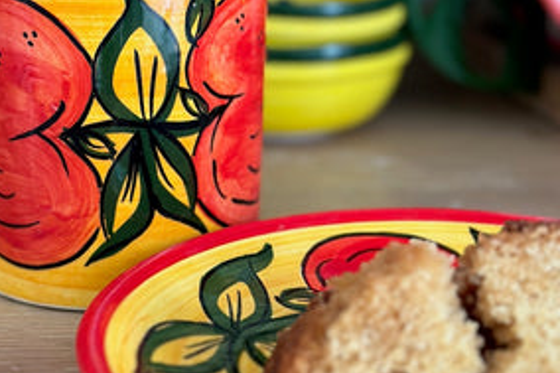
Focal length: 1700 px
A straight line from the yellow bowl at pixel (x=330, y=89) to the baked scone at pixel (x=377, y=358) would be 21.8 cm long.
Looking through the camera, the yellow bowl at pixel (x=330, y=89) is about 56.4 cm away.
From the look of it, the ceramic mug is 41.2 cm from the camera.
The depth of the baked scone at pixel (x=377, y=358) is 35.5 cm.
